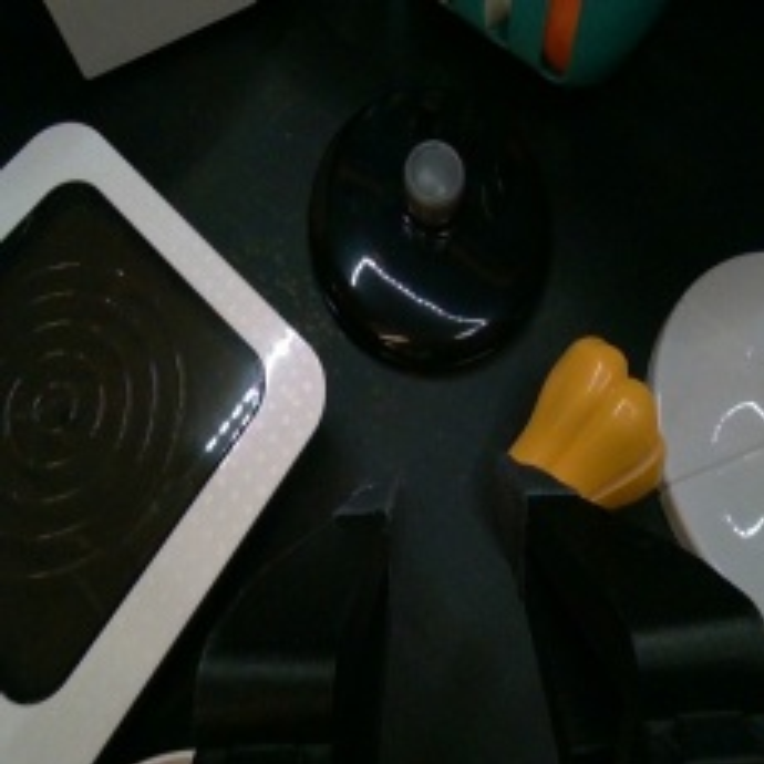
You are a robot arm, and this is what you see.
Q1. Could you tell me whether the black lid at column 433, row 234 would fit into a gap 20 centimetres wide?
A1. yes

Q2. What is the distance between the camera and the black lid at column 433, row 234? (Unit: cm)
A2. 22.5 centimetres

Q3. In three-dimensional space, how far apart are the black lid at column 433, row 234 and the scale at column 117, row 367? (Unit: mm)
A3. 129 millimetres

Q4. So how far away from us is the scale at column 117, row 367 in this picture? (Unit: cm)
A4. 18.8 centimetres

